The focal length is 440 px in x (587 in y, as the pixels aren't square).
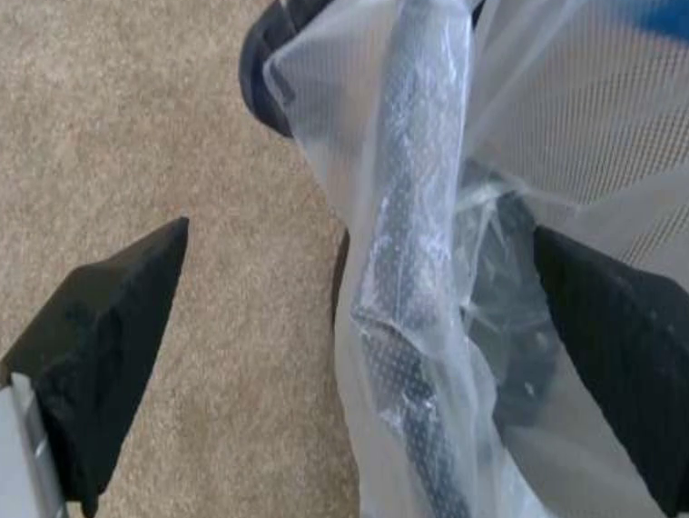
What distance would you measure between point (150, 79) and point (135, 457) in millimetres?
218

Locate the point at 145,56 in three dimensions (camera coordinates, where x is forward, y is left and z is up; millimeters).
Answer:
(346, 161, 122)

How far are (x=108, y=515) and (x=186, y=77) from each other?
0.25 metres

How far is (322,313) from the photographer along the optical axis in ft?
1.13

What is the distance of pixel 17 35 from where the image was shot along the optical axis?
1.099ft

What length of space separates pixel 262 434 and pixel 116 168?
7.49 inches

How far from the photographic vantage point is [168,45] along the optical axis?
349mm

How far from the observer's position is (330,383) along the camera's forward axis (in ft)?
1.12

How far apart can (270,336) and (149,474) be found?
0.11 meters

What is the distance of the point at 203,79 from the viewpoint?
1.149 ft

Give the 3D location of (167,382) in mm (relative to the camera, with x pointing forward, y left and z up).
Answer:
(324, 132, -68)

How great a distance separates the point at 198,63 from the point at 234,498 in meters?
0.26

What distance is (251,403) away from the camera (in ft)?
1.09

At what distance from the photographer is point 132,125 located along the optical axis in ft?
1.11

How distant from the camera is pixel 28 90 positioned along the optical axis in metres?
0.33

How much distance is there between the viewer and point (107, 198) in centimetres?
33.0

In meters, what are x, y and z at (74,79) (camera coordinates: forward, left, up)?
(0.337, 0.214, 0.107)

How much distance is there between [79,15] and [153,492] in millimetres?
287
